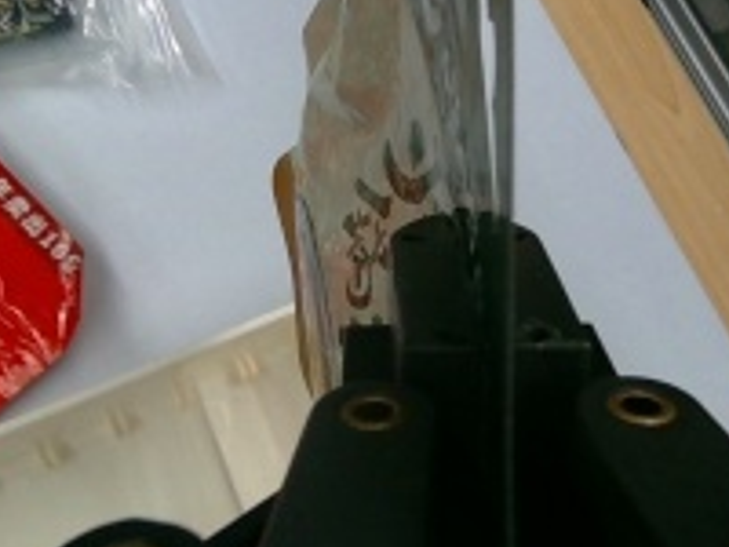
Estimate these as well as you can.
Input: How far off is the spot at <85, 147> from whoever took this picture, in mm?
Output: 325 millimeters
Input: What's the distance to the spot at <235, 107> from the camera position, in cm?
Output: 34.3 centimeters
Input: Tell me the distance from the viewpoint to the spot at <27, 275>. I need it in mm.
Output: 290 millimeters
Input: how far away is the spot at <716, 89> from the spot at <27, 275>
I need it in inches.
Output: 48.8 inches
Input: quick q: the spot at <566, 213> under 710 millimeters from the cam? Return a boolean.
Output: True
